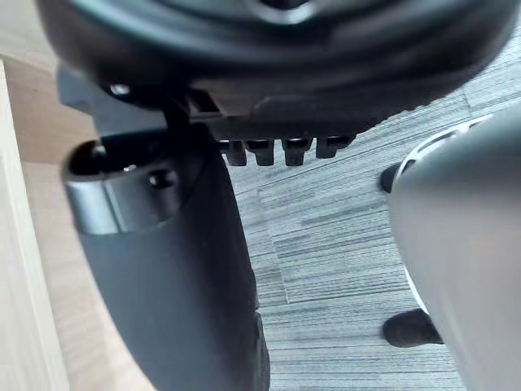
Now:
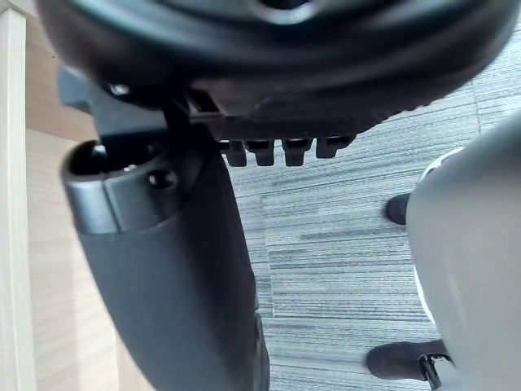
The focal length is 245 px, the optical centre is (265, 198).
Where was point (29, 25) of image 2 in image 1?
[10, 67]
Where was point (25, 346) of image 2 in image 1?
[53, 359]
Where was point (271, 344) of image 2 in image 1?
[291, 330]
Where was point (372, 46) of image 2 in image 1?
on the gripper
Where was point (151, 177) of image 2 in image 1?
on the gripper
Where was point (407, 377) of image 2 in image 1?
[425, 342]
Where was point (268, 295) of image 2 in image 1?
[279, 283]
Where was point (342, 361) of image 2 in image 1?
[360, 336]
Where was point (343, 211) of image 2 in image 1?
[339, 191]
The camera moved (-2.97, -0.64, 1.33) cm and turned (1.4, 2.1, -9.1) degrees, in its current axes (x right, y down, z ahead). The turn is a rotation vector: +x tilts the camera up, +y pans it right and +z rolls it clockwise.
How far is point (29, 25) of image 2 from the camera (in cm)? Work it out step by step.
Same point in image 1: (10, 67)
Lens distortion: too large to triangulate
Depth by eye ≈ 29.3 cm
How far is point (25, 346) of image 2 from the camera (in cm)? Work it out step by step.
Same point in image 1: (53, 359)
Lens distortion: too large to triangulate
Depth by eye ≈ 25.7 cm
